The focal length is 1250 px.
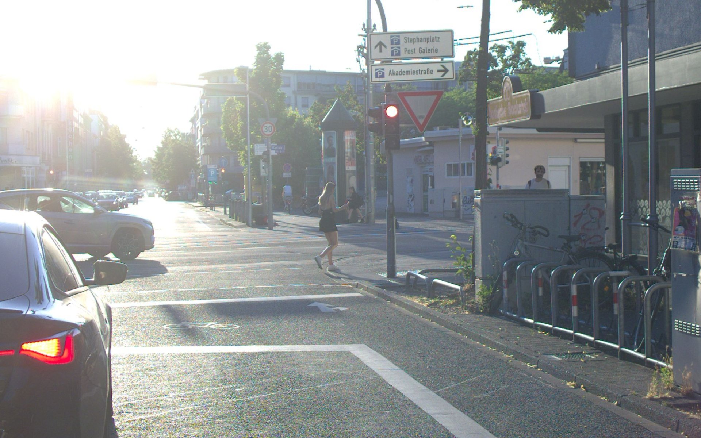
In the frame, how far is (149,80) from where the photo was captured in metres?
47.5

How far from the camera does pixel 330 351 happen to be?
12492 mm

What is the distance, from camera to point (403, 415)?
350 inches

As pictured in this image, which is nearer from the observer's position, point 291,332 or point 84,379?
point 84,379

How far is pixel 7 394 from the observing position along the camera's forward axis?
4.71 meters

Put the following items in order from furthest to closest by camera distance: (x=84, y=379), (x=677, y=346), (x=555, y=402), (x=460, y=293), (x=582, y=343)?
(x=460, y=293) → (x=582, y=343) → (x=677, y=346) → (x=555, y=402) → (x=84, y=379)

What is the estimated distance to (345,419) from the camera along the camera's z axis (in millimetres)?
8572

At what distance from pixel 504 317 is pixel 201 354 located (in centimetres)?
428

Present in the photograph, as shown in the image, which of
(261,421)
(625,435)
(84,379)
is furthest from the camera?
(261,421)

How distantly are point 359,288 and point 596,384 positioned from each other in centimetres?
1078

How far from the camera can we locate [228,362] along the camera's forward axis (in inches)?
454

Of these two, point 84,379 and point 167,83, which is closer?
point 84,379

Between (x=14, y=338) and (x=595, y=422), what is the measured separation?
16.5 ft

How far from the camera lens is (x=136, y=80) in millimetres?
47323

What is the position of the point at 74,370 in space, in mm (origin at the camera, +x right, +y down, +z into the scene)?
(-1087, 613, 4964)

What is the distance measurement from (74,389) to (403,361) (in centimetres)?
709

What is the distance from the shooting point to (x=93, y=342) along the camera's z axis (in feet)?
17.8

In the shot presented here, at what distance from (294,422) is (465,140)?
49.8 m

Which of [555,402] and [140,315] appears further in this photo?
[140,315]

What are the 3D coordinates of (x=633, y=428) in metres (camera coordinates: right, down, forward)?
(1.90, 1.42, 8.35)

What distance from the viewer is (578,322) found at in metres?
13.5

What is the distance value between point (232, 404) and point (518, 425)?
7.03ft

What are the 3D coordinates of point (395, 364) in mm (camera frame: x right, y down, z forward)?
(430, 1356, 11352)
